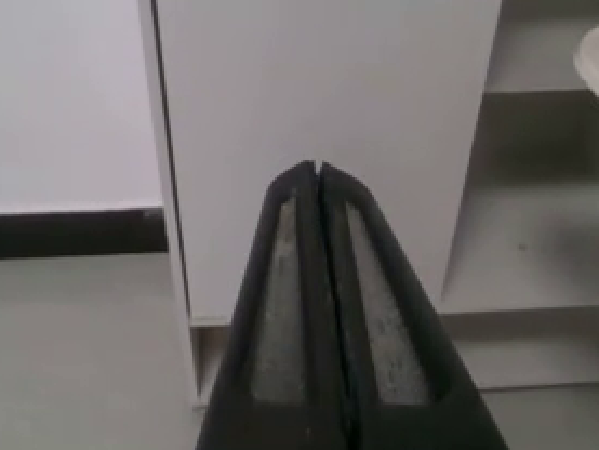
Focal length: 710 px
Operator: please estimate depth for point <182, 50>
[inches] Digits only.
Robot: 16
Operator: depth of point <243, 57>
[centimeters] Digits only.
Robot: 41
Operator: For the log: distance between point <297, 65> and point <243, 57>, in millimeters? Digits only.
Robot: 33
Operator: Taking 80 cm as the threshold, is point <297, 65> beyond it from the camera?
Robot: No
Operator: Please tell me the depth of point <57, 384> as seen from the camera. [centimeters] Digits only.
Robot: 63
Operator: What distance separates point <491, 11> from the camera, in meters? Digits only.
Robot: 0.41
